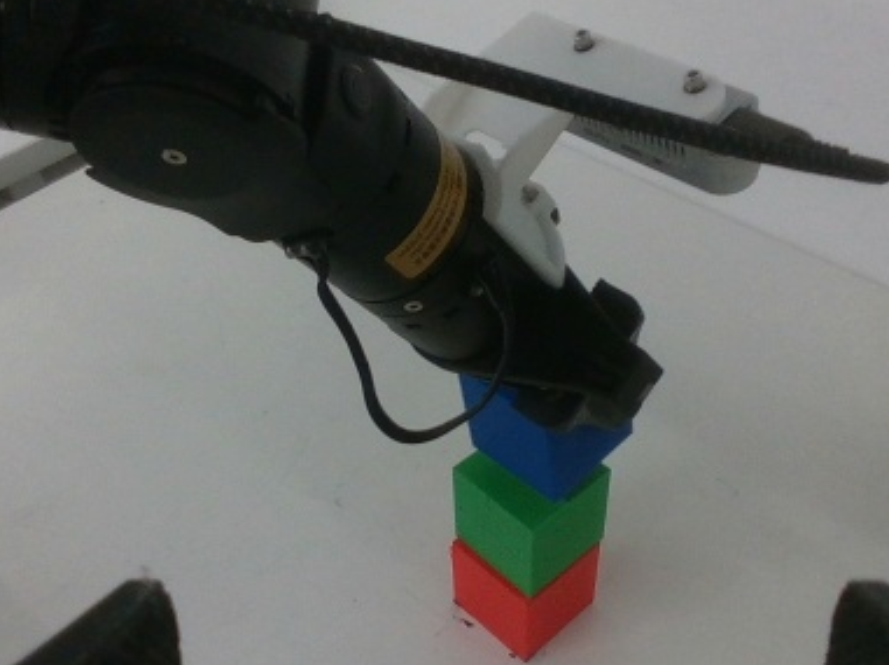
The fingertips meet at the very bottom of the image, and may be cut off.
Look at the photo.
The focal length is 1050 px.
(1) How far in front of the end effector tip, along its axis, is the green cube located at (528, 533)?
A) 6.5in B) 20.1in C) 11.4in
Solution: C)
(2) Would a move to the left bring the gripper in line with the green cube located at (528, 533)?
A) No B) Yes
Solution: A)
